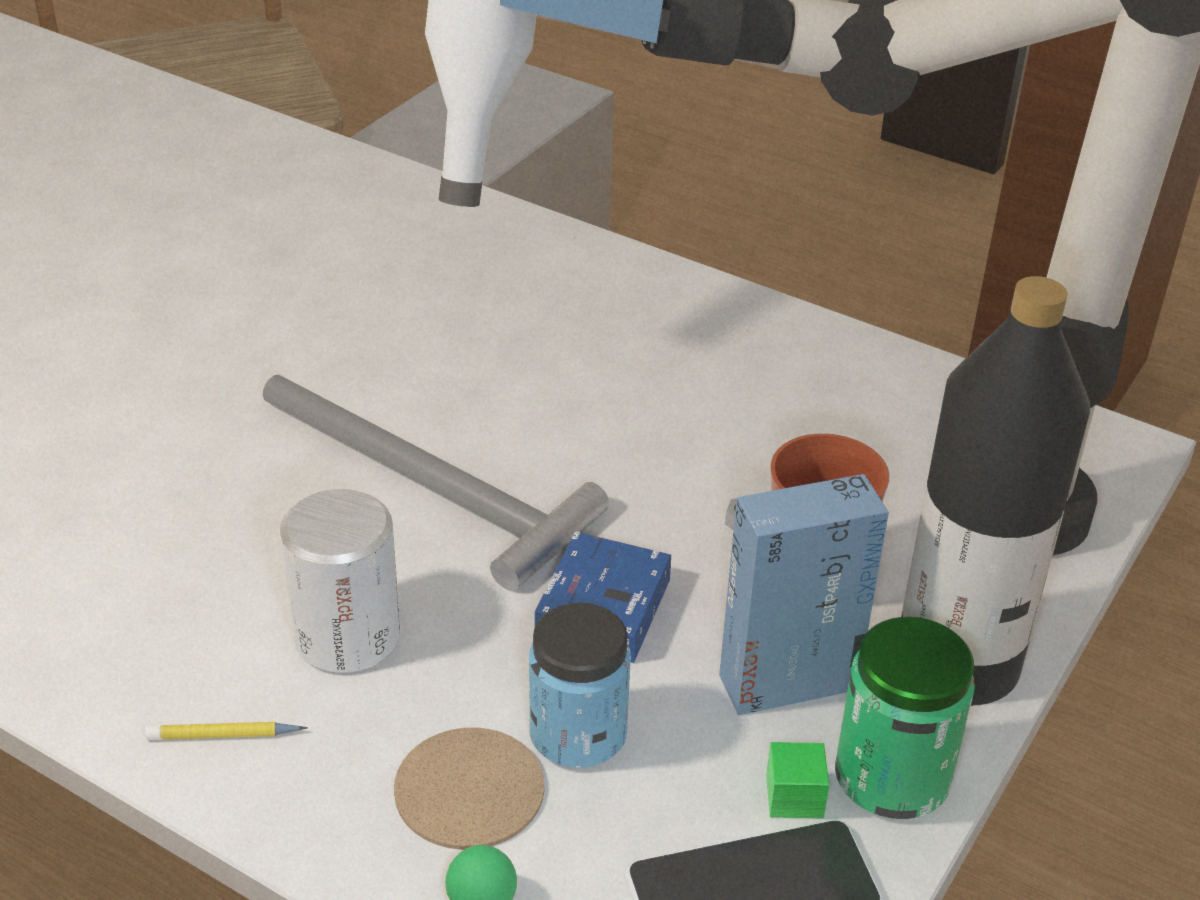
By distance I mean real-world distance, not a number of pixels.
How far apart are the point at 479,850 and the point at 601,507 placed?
0.35 m

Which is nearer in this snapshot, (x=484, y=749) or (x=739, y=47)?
(x=484, y=749)

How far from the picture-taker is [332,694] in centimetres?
114.9

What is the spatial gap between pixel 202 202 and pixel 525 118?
1.43 meters

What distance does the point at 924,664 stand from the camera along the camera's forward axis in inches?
40.32

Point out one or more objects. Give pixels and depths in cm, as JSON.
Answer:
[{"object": "jar", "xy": [579, 685], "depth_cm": 105.3}]

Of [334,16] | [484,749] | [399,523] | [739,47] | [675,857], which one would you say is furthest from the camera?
[334,16]

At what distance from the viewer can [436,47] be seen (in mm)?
1172

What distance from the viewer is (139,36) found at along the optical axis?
292.1cm

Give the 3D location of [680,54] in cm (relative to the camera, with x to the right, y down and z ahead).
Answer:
(5.6, -27.5, 117.7)

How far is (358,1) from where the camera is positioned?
13.465ft

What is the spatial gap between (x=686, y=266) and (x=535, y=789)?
62.9cm

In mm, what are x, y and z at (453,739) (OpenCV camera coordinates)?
(-97, 191, 1116)

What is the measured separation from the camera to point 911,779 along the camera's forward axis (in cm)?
104.7

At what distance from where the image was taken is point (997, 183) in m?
3.51

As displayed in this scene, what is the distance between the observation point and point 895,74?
1.20m

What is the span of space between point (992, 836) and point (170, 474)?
1324mm

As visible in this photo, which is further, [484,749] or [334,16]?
[334,16]
